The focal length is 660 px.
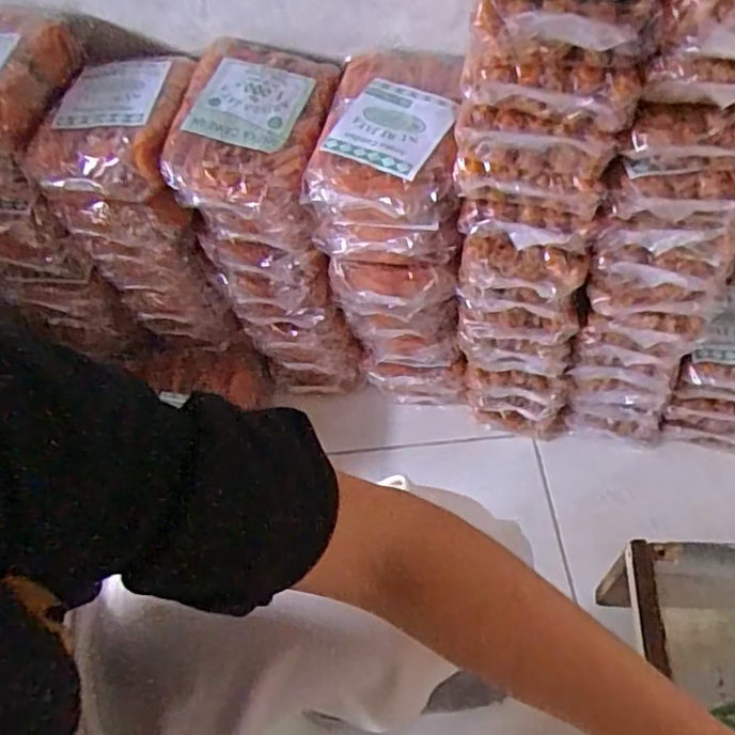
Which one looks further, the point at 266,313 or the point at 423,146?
the point at 266,313

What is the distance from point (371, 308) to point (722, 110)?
35.7cm

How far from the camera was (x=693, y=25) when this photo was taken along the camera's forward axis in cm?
41.5

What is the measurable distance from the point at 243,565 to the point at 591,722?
0.176 meters

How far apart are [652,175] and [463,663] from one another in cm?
39.1

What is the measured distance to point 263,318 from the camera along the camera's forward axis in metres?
0.770

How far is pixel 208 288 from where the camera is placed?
2.515 ft

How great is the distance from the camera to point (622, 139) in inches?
18.78

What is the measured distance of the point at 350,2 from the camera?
0.633 metres

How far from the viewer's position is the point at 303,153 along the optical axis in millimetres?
598

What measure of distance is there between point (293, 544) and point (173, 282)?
0.534 m

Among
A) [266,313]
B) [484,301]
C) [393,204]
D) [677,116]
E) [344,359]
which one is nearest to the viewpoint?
[677,116]

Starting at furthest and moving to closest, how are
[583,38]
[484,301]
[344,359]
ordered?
[344,359]
[484,301]
[583,38]

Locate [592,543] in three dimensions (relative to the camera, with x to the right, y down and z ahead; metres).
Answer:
(0.274, 0.214, 0.801)

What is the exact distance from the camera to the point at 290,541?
285 mm

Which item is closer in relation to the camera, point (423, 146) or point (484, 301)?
point (423, 146)

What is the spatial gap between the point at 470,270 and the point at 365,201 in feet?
0.383

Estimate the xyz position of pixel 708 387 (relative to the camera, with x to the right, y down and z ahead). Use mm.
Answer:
(378, 22, 727)

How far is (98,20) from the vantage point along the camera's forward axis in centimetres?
67.5

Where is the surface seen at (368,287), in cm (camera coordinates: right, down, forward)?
(0.1, -8.0, 65.7)

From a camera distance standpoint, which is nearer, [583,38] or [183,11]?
[583,38]

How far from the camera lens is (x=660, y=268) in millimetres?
579

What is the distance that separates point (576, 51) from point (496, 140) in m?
0.083
